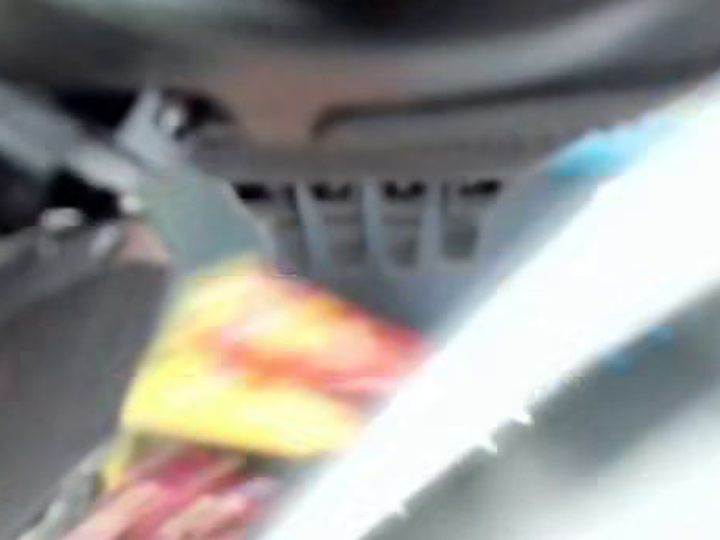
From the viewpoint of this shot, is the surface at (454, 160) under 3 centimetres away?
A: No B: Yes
A
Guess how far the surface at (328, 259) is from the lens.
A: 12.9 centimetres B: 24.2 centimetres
A
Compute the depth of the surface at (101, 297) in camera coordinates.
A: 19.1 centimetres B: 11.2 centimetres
A
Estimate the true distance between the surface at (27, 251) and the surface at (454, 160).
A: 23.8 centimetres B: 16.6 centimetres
B
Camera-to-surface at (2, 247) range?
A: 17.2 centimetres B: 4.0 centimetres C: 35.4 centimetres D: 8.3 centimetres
A
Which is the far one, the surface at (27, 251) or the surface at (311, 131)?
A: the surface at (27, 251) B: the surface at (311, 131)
A
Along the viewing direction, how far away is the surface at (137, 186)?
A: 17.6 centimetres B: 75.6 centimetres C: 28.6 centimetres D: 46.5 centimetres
A
